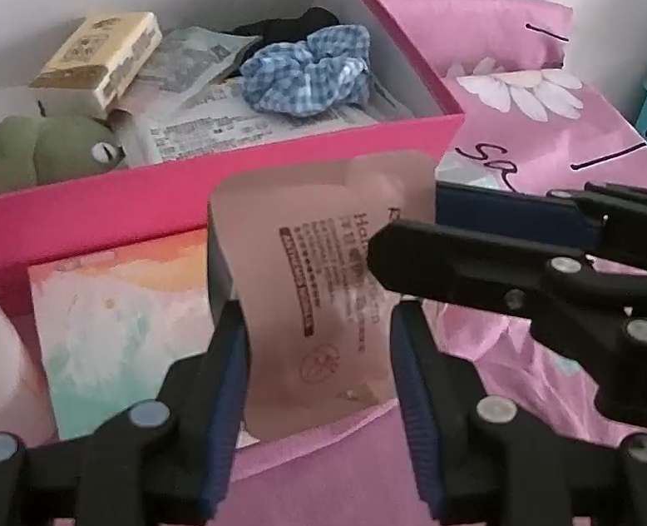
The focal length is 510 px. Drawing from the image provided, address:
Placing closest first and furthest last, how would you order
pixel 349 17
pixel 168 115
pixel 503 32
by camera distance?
pixel 168 115
pixel 349 17
pixel 503 32

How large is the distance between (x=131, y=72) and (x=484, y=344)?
244 mm

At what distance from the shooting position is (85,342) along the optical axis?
17.0 cm

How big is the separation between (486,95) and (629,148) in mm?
148

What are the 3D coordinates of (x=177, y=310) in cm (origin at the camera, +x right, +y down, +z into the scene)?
(-5.4, 1.8, 18.6)

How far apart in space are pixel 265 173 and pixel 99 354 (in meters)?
0.095

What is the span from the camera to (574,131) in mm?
412

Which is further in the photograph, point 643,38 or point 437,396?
point 643,38

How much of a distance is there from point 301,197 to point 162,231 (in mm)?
104

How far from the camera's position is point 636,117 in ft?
2.618

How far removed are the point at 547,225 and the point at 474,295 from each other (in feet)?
0.156

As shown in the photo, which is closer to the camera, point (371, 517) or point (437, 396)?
point (437, 396)

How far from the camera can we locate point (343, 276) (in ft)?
0.417

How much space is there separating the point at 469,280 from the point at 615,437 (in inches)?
8.35

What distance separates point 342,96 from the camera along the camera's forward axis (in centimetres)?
24.8

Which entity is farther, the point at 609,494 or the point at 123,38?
the point at 123,38

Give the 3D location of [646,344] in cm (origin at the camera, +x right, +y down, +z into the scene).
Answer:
(5.5, 1.6, 7.4)

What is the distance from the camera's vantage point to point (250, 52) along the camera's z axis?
28.1cm

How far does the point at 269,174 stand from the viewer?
12.7 cm

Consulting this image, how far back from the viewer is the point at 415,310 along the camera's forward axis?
11.6 centimetres

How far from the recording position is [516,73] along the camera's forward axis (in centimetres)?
45.8

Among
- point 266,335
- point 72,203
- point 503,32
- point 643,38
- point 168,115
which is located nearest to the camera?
point 266,335

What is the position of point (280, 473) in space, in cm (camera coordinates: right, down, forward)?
(-1.8, 9.3, 21.1)
